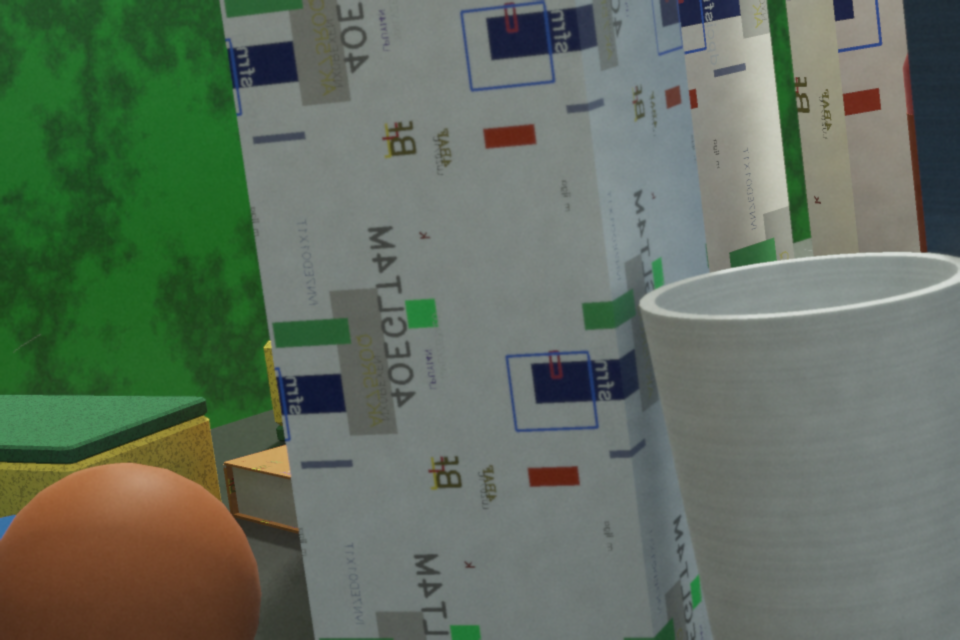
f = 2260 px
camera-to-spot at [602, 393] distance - 46 centimetres
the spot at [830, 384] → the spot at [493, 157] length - 9 centimetres
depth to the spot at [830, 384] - 42 centimetres
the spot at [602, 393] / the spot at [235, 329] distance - 88 centimetres
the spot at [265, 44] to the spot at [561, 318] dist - 9 centimetres
